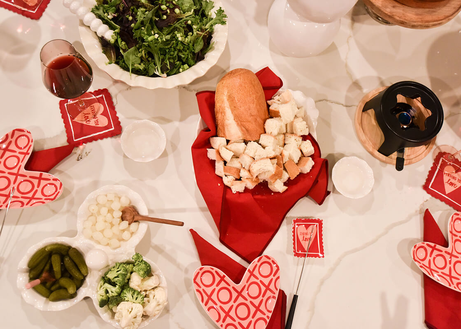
The wine glass @ 68,79 has a depth from the camera of 751 mm.
Measured across, the bread crust @ 240,106 comes to 104 mm.
The red cloth napkin @ 255,203 has a depth from the camera of 798 mm.
The white ceramic divided tray @ 84,250 is approximately 289 mm in width.
The photo places the bread crust @ 240,106 at a depth of 789 mm.
